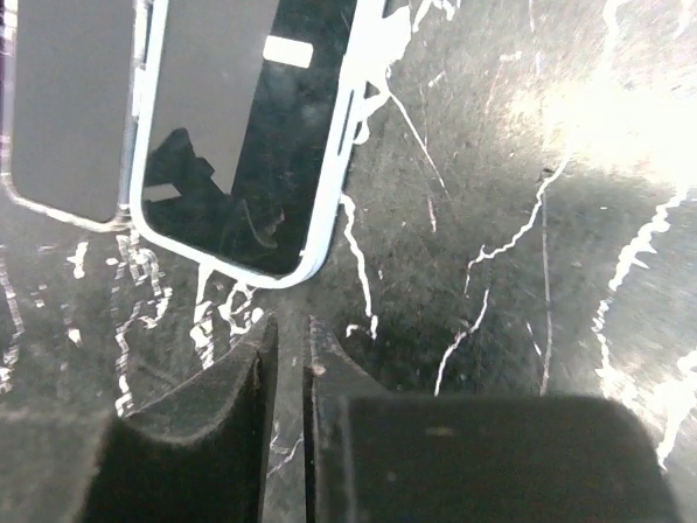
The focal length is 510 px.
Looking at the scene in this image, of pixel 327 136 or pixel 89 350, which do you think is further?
pixel 89 350

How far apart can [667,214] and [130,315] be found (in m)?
0.184

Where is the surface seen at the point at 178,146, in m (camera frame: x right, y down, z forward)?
(-0.058, -0.039, 0.170)

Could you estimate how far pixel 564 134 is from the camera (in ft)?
0.438

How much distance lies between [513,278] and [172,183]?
0.115 meters

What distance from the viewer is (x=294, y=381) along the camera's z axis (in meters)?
0.173

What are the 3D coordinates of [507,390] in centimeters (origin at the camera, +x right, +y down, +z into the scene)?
(4.5, 3.7, 14.7)

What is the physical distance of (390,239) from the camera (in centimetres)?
15.5

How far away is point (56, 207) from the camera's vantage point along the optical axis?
0.199 metres

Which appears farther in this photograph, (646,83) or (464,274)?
(464,274)

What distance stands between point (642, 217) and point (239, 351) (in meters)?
0.103

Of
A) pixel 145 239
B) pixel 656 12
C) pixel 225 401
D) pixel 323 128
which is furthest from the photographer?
pixel 145 239

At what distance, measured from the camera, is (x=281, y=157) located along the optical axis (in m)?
0.155

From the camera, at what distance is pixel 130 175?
0.598 feet

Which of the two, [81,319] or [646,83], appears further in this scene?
[81,319]

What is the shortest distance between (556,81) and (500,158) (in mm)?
23

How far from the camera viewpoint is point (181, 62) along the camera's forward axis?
166 mm

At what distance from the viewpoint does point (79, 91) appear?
0.608ft

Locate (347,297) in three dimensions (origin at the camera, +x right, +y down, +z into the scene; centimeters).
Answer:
(-0.1, 1.1, 16.2)

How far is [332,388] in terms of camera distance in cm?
8.9

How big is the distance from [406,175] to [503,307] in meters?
0.047

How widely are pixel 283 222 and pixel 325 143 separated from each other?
0.027 metres

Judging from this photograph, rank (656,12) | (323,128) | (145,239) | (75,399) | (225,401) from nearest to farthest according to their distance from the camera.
(225,401) < (656,12) < (323,128) < (145,239) < (75,399)
